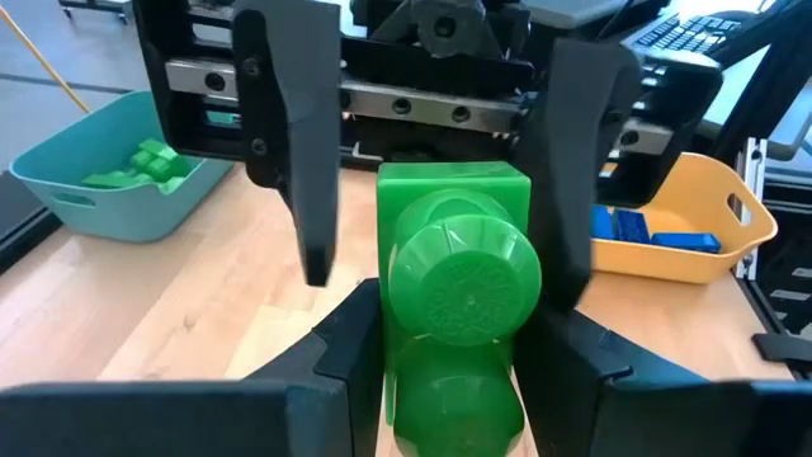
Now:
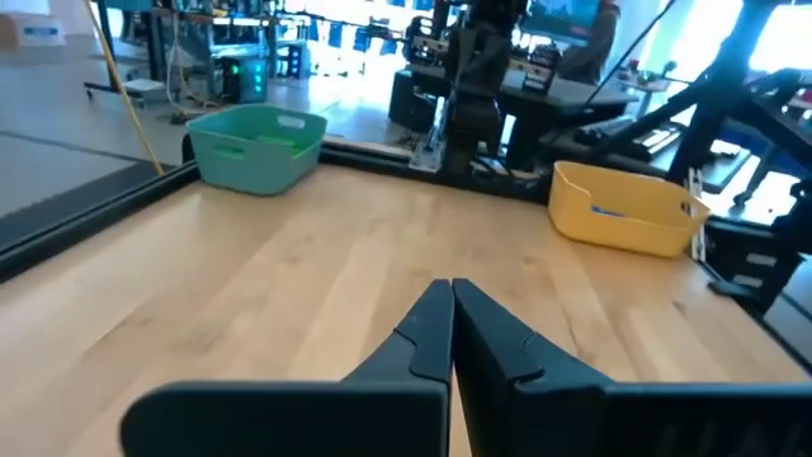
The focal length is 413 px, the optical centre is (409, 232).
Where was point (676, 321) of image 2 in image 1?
hidden
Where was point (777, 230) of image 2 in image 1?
out of view
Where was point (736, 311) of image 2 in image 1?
hidden
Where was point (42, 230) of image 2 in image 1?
out of view
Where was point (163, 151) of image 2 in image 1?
hidden
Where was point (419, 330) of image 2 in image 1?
on the gripper
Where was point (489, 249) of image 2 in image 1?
hidden
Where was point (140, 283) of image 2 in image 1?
out of view
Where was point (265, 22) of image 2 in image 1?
out of view
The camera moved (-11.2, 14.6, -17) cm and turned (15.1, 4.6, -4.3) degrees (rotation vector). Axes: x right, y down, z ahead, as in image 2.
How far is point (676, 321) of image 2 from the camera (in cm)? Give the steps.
In image 1: hidden, so can't triangulate
Depth by eye ≈ 43.6 cm
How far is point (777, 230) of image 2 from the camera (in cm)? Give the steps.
In image 1: out of view, so can't triangulate
Depth by eye ≈ 69.4 cm
